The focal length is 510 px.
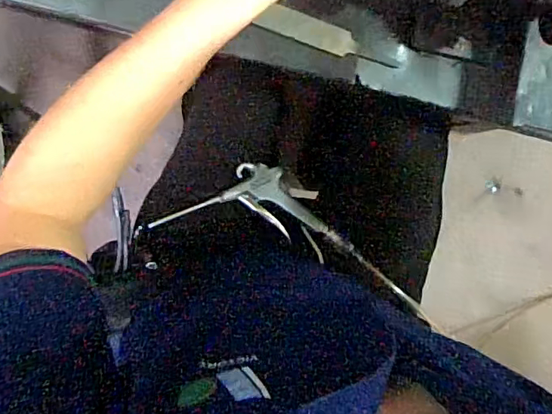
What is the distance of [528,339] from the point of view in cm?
116.0

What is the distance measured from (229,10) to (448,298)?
109.8 cm

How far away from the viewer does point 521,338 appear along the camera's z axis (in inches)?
45.98

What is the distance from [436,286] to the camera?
127.1 centimetres

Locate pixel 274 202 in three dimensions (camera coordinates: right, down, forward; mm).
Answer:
(-2, -5, 611)

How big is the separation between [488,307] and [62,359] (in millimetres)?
1010

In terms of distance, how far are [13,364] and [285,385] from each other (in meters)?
0.277

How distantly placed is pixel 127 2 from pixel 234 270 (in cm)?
30.2

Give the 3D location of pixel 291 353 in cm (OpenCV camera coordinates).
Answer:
(1.7, 16.5, 57.8)

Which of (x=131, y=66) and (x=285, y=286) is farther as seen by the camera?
(x=285, y=286)

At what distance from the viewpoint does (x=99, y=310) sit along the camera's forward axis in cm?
51.9

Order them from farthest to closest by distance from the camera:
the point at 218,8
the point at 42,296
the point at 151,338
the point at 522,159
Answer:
the point at 522,159 > the point at 151,338 > the point at 42,296 > the point at 218,8

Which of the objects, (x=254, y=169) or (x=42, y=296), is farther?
(x=254, y=169)

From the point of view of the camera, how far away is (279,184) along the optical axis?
62.2 cm

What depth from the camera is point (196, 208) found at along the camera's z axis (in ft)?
1.955

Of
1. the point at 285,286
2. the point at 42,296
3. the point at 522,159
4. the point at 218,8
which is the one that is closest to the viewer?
the point at 218,8

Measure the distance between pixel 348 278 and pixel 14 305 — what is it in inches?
13.88

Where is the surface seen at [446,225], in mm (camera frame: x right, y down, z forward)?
(415, 45, 1260)

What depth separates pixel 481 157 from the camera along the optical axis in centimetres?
119.7

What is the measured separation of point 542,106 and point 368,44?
189 mm

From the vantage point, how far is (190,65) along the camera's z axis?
0.319m

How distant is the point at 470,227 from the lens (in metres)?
1.232
